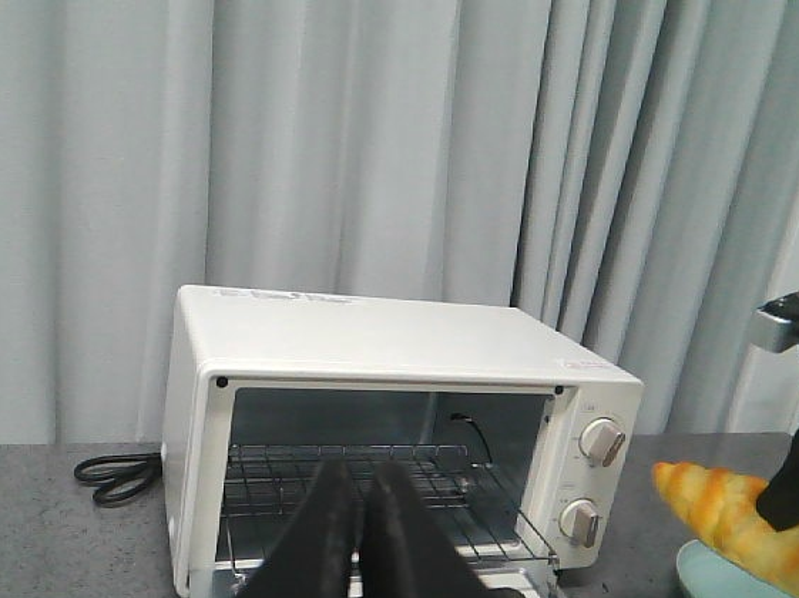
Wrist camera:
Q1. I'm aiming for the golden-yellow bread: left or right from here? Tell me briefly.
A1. The golden-yellow bread? right.

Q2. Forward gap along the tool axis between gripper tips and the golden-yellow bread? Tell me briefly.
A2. About 30.2 cm, forward only.

